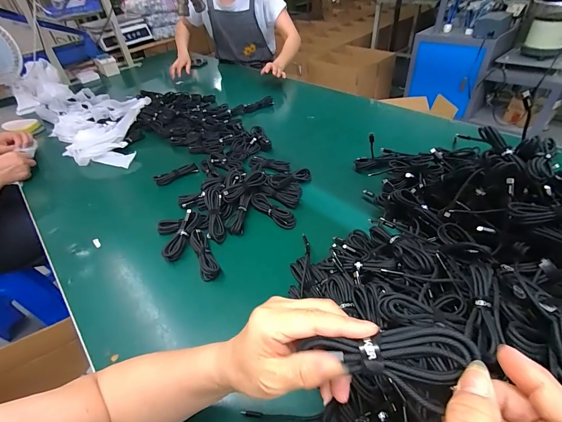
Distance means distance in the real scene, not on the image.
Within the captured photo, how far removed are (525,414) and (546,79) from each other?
225.3 cm

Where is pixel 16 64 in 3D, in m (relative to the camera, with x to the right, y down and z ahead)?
(-0.984, -0.544, 1.060)

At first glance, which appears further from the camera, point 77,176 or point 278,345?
point 77,176

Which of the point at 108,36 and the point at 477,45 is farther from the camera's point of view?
the point at 477,45

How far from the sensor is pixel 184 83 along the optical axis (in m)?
1.345

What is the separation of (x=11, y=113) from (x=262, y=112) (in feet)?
3.611

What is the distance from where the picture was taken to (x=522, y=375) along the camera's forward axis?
15.3cm

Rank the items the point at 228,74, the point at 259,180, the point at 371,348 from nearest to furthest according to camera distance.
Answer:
1. the point at 371,348
2. the point at 259,180
3. the point at 228,74

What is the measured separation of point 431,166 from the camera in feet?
2.029

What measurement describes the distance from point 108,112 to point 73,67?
77.6 cm

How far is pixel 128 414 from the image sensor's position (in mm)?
289

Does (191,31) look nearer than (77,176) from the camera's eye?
No

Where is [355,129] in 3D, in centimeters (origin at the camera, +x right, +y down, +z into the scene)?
(23.3, -25.4, 92.3)

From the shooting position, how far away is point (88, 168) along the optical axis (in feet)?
2.788

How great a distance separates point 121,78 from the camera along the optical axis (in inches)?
58.64

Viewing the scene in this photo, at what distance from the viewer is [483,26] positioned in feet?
6.031

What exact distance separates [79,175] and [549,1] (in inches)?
95.01

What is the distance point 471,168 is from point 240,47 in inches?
48.48

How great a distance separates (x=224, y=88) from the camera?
1401mm

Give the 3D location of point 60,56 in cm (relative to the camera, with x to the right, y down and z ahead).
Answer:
(-114.4, -80.2, 148.6)

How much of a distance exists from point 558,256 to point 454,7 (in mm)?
2324

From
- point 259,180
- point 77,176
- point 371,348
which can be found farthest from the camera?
point 77,176

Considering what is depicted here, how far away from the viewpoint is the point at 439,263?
0.393 m
